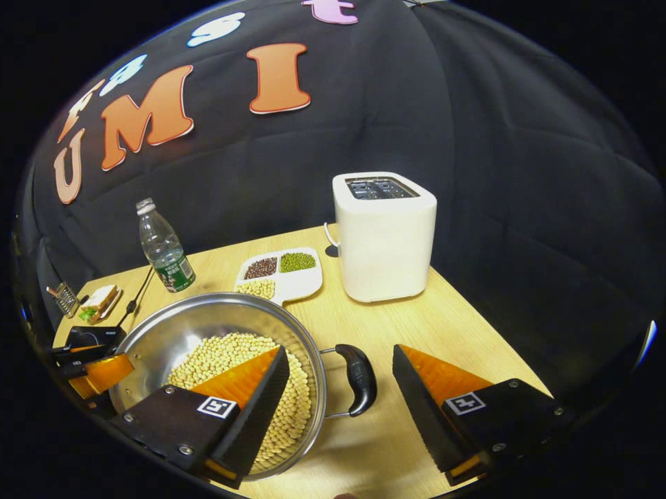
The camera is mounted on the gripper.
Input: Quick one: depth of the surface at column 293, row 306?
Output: About 11.9in
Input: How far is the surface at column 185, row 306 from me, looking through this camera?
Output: About 9.2in
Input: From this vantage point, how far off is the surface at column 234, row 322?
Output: About 9.6in
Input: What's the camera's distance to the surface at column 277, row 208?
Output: About 22.6in
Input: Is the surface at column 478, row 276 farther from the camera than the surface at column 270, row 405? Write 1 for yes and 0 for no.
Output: 1
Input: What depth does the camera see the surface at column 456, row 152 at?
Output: About 21.5in
